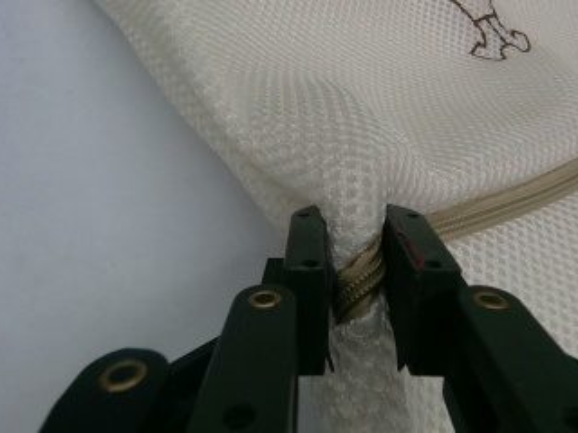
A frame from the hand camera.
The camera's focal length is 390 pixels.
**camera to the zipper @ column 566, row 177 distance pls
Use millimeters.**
The camera is 169 mm from the zipper @ column 566, row 177.

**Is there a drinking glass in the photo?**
No, there isn't one

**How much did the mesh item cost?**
The photo can't tell us that

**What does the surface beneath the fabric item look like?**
A plain, smooth, pale surface

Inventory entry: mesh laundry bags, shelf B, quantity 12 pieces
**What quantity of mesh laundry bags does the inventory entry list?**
12 pieces

